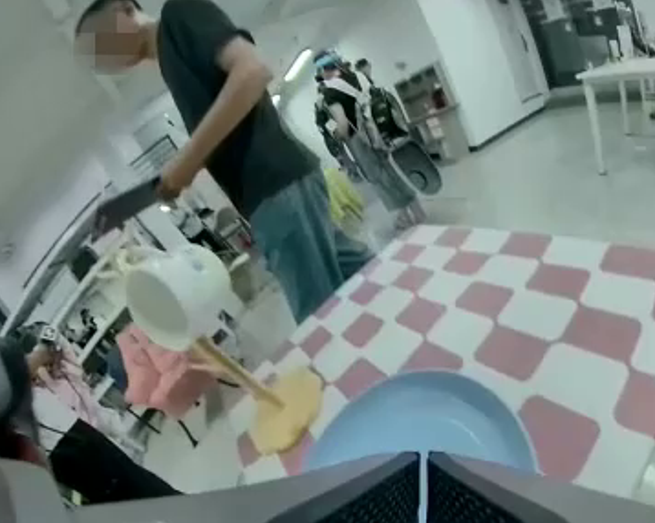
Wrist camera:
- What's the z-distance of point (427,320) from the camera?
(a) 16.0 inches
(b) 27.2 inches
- (a) 16.0 inches
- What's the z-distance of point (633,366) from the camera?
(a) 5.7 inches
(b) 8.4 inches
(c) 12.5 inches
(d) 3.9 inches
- (a) 5.7 inches
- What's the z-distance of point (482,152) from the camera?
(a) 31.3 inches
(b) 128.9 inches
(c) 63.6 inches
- (b) 128.9 inches
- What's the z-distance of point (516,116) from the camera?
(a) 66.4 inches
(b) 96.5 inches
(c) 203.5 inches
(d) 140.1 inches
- (d) 140.1 inches
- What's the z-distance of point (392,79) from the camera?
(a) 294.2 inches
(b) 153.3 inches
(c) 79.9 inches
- (b) 153.3 inches
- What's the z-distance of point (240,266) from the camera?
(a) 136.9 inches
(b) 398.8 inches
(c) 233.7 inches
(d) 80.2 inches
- (a) 136.9 inches
